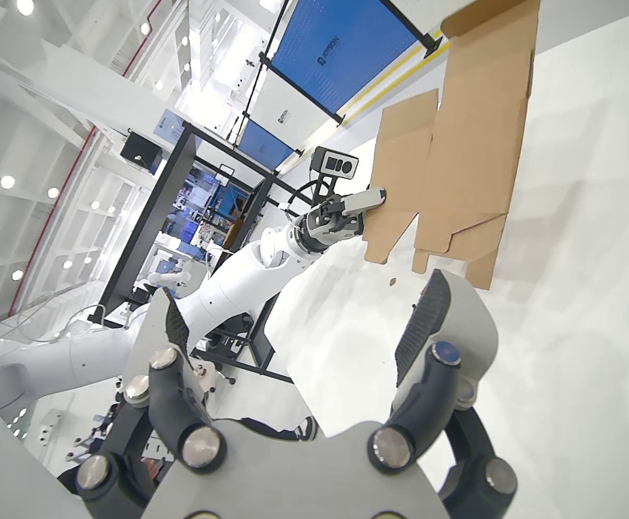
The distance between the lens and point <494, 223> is 8 in.
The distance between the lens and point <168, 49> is 166 in.
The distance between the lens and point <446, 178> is 9 in.
